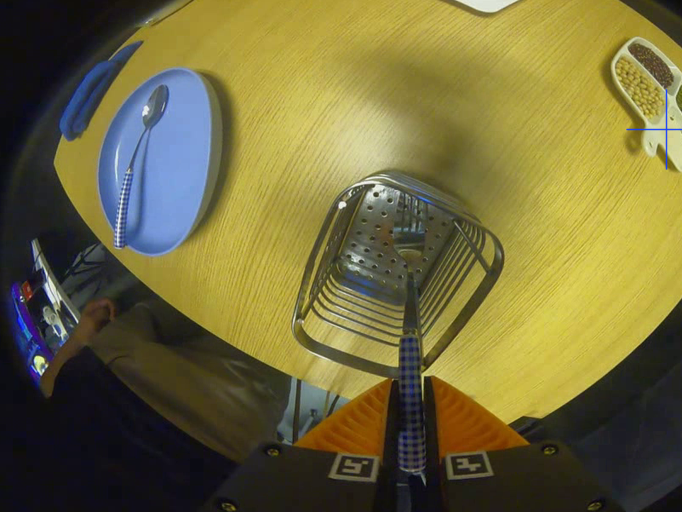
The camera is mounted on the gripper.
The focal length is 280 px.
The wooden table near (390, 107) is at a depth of 175 millimetres.
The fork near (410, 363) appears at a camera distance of 126 millimetres.
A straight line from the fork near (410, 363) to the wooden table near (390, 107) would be 192 millimetres long.
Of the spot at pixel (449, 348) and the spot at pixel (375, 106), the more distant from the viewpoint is the spot at pixel (449, 348).
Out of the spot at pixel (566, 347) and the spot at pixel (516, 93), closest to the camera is the spot at pixel (516, 93).
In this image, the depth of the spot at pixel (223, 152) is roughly 217 millimetres.
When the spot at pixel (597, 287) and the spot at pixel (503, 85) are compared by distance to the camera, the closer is the spot at pixel (503, 85).
